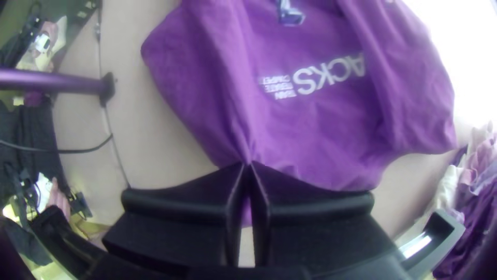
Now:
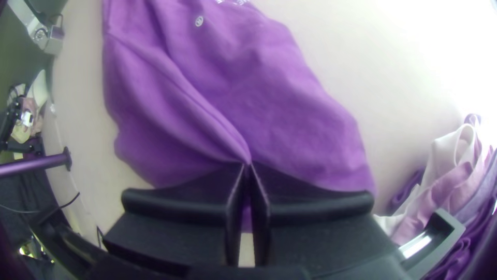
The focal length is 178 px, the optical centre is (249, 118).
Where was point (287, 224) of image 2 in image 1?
on the gripper
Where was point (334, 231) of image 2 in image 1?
on the gripper
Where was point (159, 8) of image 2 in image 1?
out of view
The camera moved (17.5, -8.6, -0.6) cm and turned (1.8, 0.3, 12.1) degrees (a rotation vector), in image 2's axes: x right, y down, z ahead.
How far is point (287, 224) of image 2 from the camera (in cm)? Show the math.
Match in image 1: it moves with the camera, so can't triangulate
Estimated depth ≈ 3.7 cm
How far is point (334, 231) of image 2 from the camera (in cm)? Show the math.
Match in image 1: it moves with the camera, so can't triangulate
Estimated depth ≈ 3.3 cm
